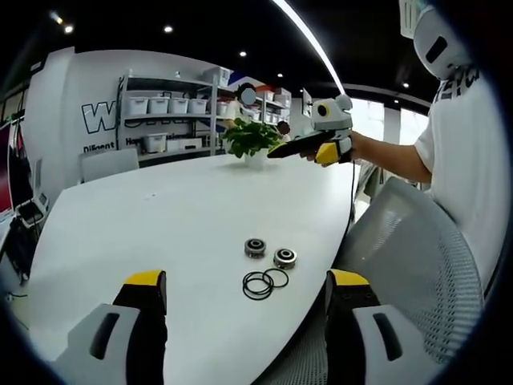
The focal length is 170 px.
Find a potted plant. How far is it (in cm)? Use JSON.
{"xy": [252, 139], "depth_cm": 93.8}
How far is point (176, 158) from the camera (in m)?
2.66
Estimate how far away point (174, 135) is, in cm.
263.5
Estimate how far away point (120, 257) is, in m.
0.25
